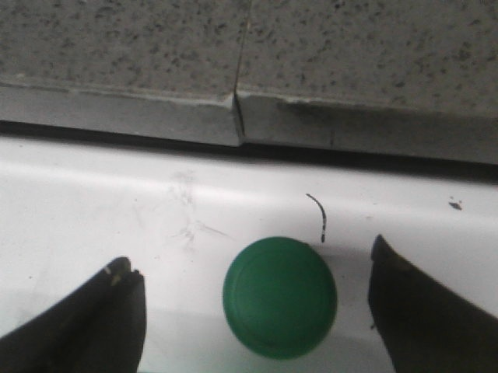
Q1. Should the end effector go left or right so it's aligned with the dark scuff?
A1. right

Q2. If the hand keeps moving straight where it points, how far until the fingertips are level with the green cap? Report lengths in centimetres. Roughly is fine. Number only.
A2. 1

